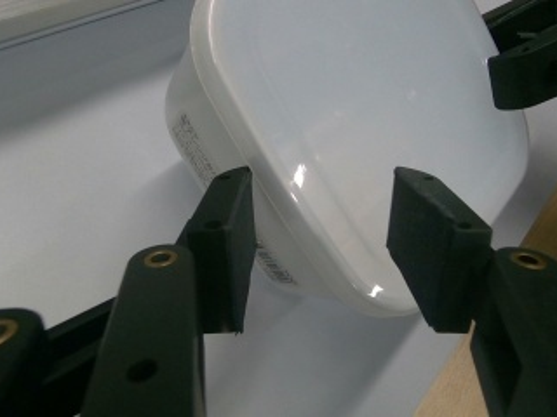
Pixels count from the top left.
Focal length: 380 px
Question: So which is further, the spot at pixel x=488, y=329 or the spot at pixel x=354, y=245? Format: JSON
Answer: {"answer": "spot at pixel x=354, y=245"}

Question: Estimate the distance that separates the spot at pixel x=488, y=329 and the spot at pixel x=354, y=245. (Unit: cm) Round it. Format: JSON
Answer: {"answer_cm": 4}

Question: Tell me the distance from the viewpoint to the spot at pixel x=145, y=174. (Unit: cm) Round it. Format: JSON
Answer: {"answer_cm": 17}

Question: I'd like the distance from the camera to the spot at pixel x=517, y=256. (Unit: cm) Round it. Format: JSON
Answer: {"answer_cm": 7}

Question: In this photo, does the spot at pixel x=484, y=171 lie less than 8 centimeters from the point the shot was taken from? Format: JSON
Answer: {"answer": false}

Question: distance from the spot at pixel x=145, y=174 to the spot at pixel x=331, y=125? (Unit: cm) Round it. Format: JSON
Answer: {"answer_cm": 9}

